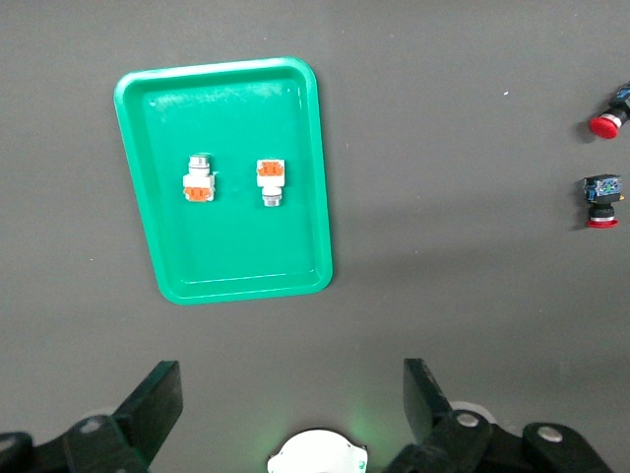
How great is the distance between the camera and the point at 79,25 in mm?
488

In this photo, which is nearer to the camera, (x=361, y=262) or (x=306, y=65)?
(x=306, y=65)

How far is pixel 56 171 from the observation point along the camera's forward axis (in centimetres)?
54.3

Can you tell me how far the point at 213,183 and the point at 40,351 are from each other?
424mm

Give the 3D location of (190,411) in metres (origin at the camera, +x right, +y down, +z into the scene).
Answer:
(-0.230, 0.307, 0.682)

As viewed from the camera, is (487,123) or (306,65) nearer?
(306,65)

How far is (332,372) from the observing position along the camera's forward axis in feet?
2.18

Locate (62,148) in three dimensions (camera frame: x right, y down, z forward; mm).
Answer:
(-361, -130, 534)

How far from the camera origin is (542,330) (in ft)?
2.13

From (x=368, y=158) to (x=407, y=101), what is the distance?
92 mm

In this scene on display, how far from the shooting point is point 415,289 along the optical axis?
2.024 ft

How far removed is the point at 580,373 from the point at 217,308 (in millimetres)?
650

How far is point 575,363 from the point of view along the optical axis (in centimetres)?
67.0

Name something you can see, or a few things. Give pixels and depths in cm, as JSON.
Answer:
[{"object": "tray", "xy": [235, 266], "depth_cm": 59.5}]

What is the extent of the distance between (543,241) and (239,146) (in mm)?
490

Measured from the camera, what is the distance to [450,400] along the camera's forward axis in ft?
2.26

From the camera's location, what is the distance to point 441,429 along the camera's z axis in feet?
0.34
